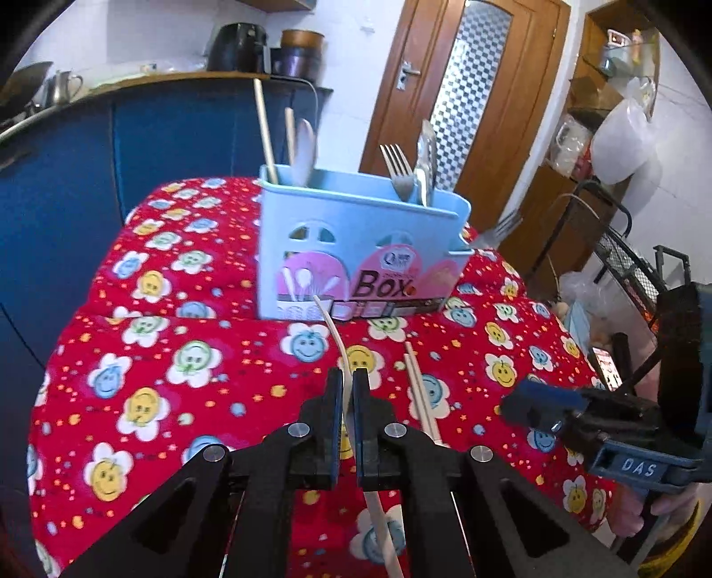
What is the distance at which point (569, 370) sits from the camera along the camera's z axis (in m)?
0.24

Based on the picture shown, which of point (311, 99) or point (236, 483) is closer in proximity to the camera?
point (236, 483)

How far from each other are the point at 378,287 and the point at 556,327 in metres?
0.28

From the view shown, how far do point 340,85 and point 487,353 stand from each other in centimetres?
156.9

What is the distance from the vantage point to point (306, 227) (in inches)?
6.81

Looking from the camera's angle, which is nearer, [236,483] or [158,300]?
[236,483]

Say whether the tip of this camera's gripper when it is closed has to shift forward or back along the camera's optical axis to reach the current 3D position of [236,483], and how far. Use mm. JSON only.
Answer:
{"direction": "back", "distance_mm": 70}

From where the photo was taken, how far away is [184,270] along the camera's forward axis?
232mm

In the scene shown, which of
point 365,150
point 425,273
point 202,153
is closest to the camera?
point 425,273

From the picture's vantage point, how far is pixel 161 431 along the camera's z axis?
0.420 feet

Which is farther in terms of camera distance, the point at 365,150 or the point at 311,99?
the point at 365,150

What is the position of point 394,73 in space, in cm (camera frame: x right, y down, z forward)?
(23.3, -121.3, 104.7)

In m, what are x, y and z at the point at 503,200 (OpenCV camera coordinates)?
(0.880, -0.596, 1.315)

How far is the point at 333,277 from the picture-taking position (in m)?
0.20

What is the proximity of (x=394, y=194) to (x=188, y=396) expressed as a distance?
23.2 centimetres

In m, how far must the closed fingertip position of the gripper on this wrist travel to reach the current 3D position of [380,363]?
0.08

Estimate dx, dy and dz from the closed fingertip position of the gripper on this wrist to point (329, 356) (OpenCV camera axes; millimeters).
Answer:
(-15, 4, 72)

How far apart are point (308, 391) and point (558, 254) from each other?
0.94 m

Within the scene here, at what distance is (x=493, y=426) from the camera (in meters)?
0.18

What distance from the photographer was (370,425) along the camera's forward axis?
89 millimetres

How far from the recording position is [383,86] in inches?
43.73

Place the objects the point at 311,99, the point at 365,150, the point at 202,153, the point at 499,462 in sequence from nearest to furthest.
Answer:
the point at 499,462 → the point at 202,153 → the point at 311,99 → the point at 365,150

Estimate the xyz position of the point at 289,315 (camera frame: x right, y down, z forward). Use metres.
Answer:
(-0.049, 0.009, 0.220)

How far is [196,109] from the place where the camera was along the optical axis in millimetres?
528

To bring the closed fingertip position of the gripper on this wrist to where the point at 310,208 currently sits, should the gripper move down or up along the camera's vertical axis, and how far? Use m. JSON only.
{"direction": "up", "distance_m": 0.095}

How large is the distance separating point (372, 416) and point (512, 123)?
63.56 inches

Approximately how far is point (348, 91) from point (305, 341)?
1.54 metres
